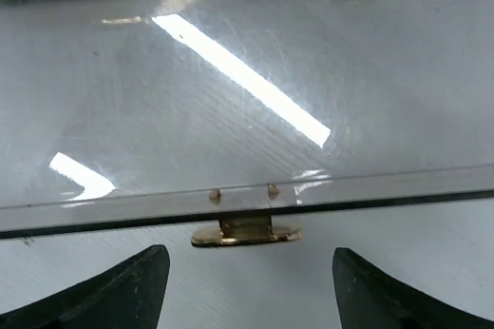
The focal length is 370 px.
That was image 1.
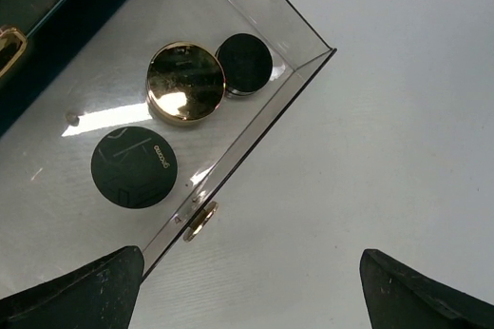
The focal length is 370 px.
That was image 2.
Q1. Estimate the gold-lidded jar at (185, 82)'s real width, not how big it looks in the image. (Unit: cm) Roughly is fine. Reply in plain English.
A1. 6 cm, roughly.

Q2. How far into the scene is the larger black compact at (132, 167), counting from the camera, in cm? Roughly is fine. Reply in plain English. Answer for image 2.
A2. It's roughly 28 cm from the lens.

